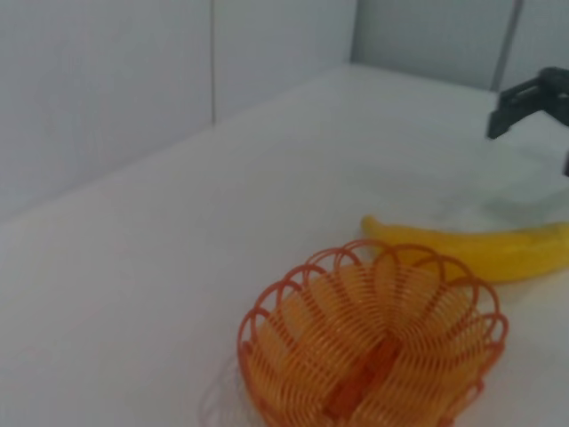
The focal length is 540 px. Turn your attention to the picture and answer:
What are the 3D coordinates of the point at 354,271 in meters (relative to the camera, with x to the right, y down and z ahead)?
(0.053, 0.039, 0.378)

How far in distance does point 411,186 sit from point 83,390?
390 millimetres

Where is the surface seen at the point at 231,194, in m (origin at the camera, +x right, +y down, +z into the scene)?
(-0.049, -0.023, 0.565)

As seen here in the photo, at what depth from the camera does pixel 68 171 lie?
53.0cm

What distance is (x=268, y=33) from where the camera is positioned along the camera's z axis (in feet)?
2.442

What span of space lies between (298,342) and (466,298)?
0.372ft

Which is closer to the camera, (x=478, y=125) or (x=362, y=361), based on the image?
(x=362, y=361)

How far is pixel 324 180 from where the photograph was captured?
0.598 m

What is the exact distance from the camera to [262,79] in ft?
2.524

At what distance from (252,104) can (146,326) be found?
0.457 meters

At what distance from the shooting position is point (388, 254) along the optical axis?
387mm

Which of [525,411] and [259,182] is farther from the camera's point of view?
[259,182]

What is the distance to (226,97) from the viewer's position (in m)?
0.710

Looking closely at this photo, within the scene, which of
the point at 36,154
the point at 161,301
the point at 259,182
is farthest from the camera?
the point at 259,182

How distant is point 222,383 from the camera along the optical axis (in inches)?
13.21

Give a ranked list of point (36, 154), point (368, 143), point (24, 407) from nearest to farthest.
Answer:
point (24, 407) < point (36, 154) < point (368, 143)

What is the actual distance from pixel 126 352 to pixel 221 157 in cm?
33.1

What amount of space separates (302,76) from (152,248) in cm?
48.9

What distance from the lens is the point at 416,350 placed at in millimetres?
347

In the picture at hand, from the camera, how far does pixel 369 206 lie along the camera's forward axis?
0.543 meters

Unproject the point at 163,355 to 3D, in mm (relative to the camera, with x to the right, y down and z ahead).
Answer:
(-76, 92, 358)

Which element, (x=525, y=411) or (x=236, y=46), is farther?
(x=236, y=46)

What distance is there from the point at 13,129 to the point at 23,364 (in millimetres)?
215
